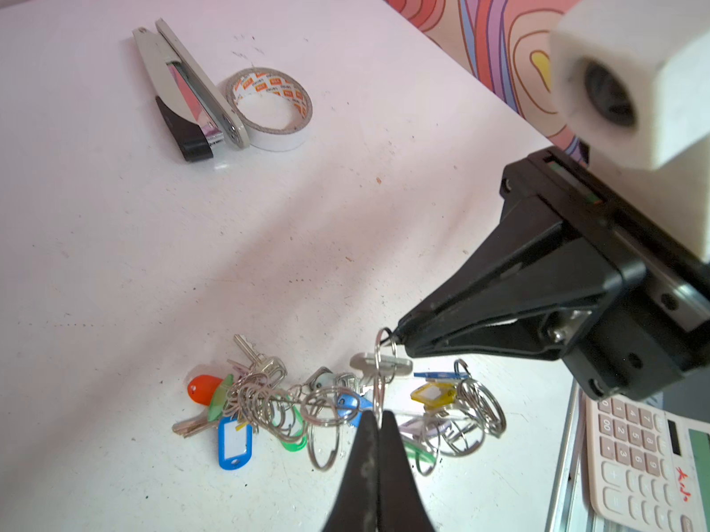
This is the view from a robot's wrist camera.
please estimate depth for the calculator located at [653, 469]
It's roughly 295 mm from the lens.
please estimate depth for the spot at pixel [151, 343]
It's roughly 246 mm from the lens.
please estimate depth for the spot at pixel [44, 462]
It's roughly 208 mm from the lens.
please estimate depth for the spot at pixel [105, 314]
It's roughly 245 mm from the lens.
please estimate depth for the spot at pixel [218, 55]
It's roughly 367 mm from the lens.
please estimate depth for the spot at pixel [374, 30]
It's roughly 471 mm from the lens.
